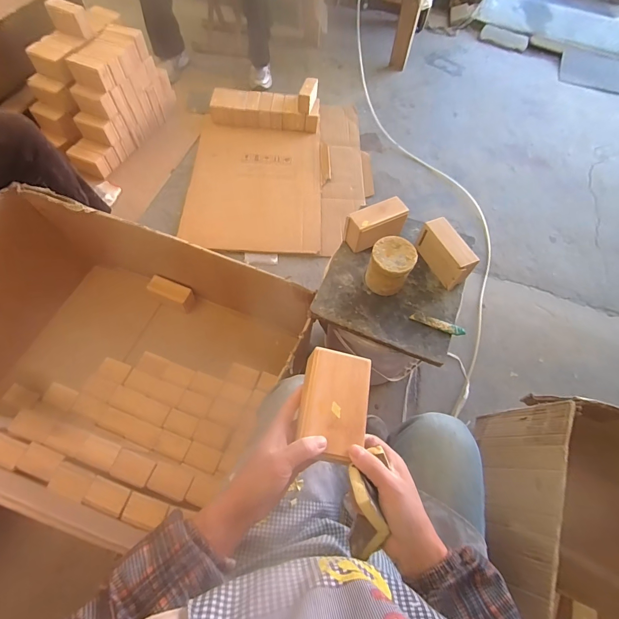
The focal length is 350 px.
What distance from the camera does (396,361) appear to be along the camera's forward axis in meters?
0.830

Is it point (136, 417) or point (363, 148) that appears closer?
point (136, 417)

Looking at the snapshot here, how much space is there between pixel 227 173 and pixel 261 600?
131.9 centimetres

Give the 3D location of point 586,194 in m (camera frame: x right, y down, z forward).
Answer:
(0.959, -0.397, 1.198)

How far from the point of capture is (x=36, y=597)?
76.2 cm

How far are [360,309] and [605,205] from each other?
1.063m

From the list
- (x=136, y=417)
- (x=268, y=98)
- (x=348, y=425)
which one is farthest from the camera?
(x=268, y=98)

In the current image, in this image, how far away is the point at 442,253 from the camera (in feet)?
2.217

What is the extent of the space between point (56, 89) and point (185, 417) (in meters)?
1.212

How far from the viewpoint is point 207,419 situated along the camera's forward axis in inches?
32.51

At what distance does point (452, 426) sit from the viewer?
52.1 centimetres

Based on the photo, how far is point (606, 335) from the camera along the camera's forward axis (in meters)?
0.963

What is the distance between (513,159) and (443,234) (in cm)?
92.2

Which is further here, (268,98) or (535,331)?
(268,98)

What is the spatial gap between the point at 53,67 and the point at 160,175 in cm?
43.8

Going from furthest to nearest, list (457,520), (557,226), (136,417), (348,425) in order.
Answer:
(557,226) → (136,417) → (457,520) → (348,425)

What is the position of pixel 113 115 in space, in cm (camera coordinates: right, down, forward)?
(-69.0, -68.4, 121.7)

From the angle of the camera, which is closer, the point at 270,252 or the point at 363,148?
the point at 270,252

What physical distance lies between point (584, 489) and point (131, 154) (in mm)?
1767

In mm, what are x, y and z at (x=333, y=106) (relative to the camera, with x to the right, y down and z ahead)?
(101, -869, 1477)

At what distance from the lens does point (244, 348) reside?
1.067 metres

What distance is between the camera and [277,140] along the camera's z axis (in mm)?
1382

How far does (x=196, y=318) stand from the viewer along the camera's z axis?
42.69 inches
